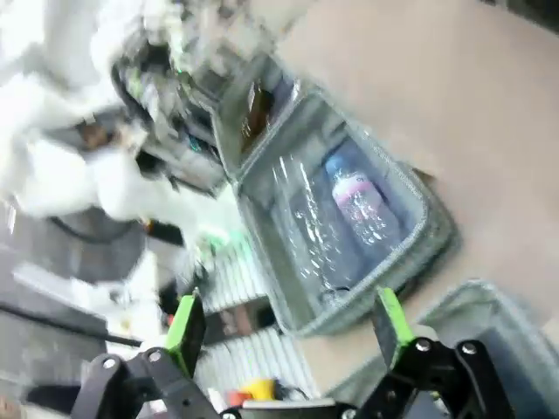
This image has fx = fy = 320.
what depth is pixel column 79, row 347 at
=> About 1897 millimetres.
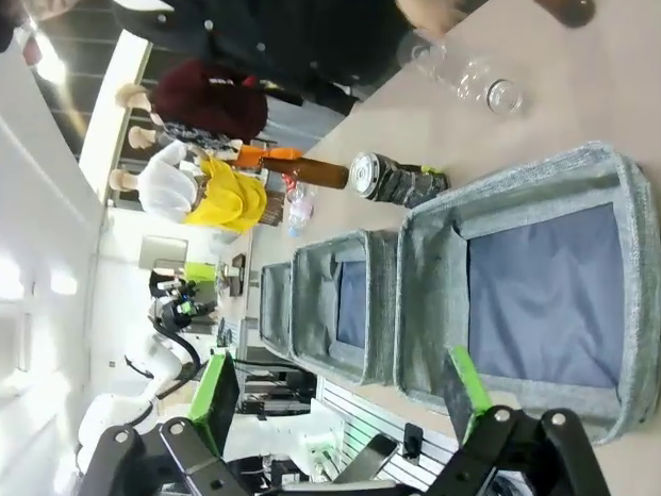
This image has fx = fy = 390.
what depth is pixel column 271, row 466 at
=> About 2189 millimetres.
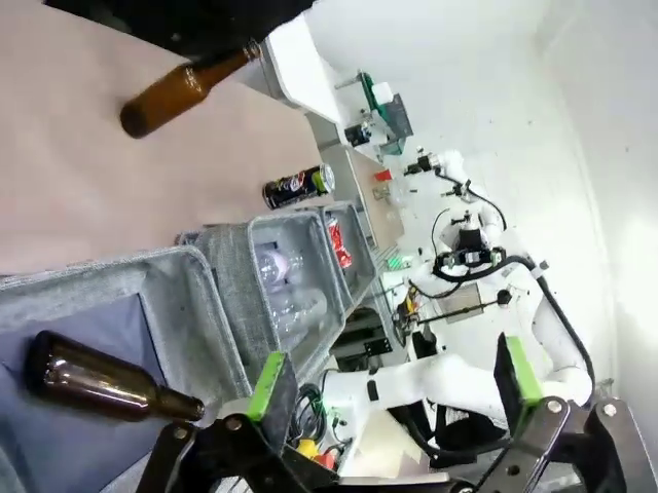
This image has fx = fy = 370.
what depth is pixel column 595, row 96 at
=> About 2303 millimetres.
